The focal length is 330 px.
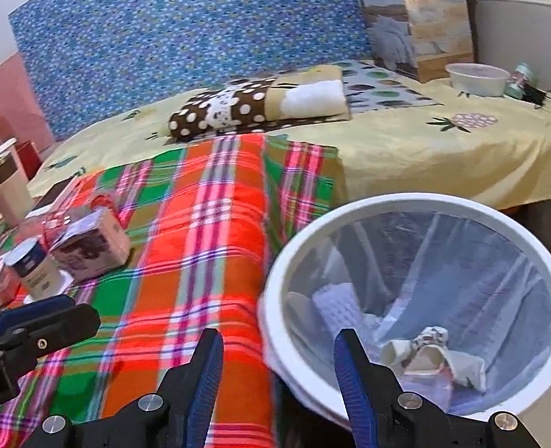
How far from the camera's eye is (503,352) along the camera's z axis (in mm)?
251

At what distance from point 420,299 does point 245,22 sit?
1375mm

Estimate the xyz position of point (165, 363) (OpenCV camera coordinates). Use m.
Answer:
(-0.075, 0.094, 0.203)

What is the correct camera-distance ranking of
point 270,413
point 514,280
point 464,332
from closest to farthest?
point 270,413, point 514,280, point 464,332

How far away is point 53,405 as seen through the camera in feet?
0.588

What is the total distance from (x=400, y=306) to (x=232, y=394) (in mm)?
251

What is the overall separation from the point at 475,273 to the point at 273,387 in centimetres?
23.0

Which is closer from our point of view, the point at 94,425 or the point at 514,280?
the point at 94,425

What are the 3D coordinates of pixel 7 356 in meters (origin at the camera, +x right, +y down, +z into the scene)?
(-0.105, 0.048, 0.090)

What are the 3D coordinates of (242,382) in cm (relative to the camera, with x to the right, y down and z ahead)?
(-2.0, 9.6, 18.5)

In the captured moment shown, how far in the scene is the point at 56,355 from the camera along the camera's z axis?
222 mm

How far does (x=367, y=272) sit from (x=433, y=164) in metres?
0.365

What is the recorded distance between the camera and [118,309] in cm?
26.0

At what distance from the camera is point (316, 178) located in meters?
0.563

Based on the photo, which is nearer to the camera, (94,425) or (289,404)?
(94,425)

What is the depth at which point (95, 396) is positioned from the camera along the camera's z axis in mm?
184

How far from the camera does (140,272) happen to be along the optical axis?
11.55 inches

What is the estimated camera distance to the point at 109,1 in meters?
1.125

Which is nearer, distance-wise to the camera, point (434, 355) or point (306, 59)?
point (434, 355)

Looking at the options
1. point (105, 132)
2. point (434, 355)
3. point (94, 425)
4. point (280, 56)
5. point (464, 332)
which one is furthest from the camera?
point (280, 56)

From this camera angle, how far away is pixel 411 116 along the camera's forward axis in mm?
726

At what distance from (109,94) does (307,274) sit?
59.70 inches

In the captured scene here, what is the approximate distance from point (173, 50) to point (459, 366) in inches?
60.27
